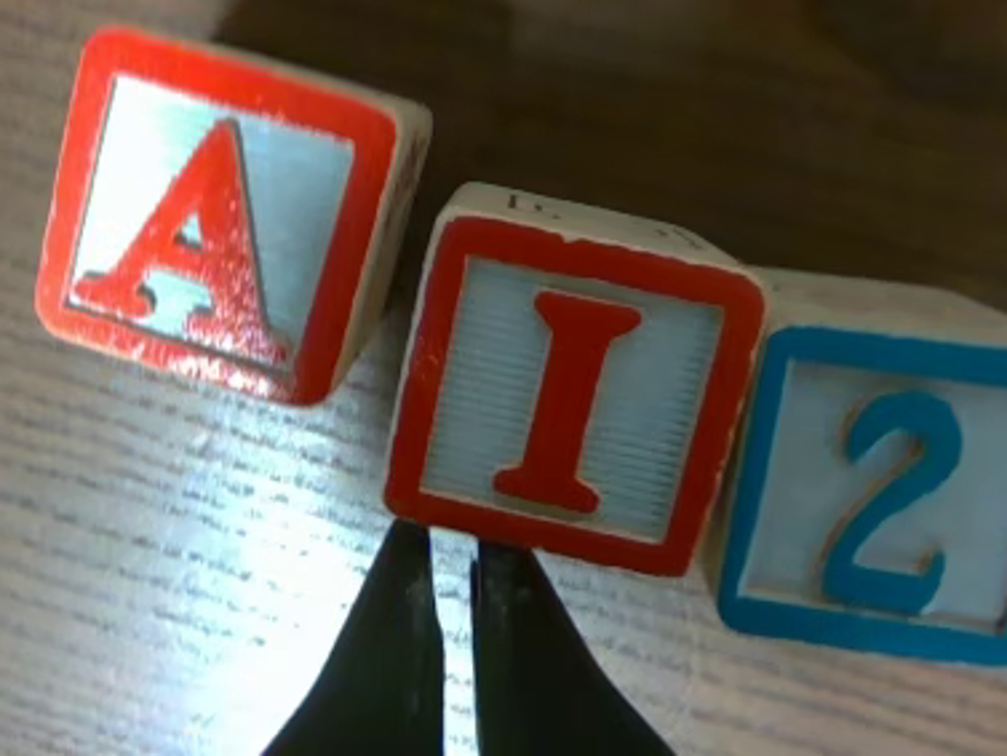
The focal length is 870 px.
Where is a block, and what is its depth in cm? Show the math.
Location: (239, 164)
Edges: (178, 372), (265, 60)
Size in the image = √((265 − 178)² + (372 − 60)²) = 324 px
Physical size ≈ 3.0 cm
Depth = focal length × physical size / size in the image = 870 × 3.0 / 324 = 8.1 cm
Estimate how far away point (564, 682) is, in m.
0.061
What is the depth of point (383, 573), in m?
0.080
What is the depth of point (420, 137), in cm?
9.4
